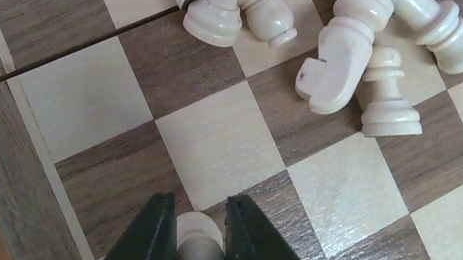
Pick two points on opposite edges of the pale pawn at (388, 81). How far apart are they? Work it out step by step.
True size ≈ 2.6 cm
Endpoints: (387, 47), (392, 135)
Size in the image = sqrt((392 - 387)^2 + (135 - 47)^2) = 88 px
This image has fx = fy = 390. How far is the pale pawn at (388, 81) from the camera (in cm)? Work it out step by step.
Distance from the camera = focal length * true size / size in the image = 390 * 2.6 / 88 = 11.5 cm
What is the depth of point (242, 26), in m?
0.122
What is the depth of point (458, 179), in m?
0.126
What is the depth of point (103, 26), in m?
0.117
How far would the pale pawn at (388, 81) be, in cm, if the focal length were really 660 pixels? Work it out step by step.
Distance from the camera = focal length * true size / size in the image = 660 * 2.6 / 88 = 19.5 cm
